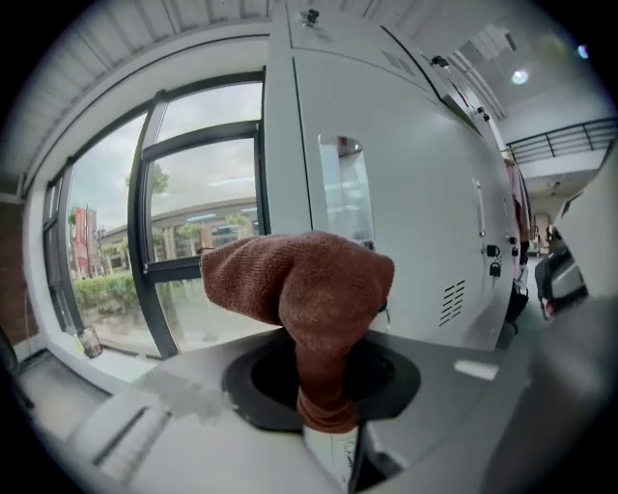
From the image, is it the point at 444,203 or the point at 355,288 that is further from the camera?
the point at 444,203

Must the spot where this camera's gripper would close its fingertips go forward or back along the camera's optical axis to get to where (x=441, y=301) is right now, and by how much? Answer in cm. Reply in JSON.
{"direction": "forward", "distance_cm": 4.1}

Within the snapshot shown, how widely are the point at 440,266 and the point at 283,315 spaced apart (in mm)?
190

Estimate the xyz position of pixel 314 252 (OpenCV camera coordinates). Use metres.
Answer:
(0.001, 0.001, 0.066)

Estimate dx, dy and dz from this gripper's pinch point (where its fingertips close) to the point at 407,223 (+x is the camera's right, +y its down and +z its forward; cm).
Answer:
(8.9, -8.0, 2.1)

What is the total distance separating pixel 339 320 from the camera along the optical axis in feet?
0.204

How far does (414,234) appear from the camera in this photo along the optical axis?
5.24 inches

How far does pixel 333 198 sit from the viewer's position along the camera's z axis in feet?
0.370

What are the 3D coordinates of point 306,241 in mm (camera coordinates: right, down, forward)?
(-3, -4, 69)

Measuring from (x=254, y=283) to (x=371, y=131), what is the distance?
0.171 meters

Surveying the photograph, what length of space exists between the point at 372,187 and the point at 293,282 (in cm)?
11.0

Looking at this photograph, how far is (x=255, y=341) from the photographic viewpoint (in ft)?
0.228

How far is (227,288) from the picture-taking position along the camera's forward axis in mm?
71

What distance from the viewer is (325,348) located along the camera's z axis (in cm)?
6.1

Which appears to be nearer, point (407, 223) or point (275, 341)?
point (275, 341)

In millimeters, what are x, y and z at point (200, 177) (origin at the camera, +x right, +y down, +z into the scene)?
(-748, -489, 778)

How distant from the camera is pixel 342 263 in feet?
0.216

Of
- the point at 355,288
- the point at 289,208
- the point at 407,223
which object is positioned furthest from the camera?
the point at 407,223

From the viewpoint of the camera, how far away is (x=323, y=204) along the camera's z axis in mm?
111

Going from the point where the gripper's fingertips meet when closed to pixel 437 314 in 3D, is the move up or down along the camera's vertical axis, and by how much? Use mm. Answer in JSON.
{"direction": "down", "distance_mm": 34}

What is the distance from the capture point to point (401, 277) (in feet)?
0.441

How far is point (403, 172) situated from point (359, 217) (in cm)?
7.7

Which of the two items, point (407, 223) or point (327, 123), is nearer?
point (327, 123)

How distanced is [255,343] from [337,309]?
0.156 feet

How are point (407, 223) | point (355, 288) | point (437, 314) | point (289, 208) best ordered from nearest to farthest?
point (355, 288) → point (289, 208) → point (407, 223) → point (437, 314)

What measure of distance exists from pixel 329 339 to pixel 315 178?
0.110 metres

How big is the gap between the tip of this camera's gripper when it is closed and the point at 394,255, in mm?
88
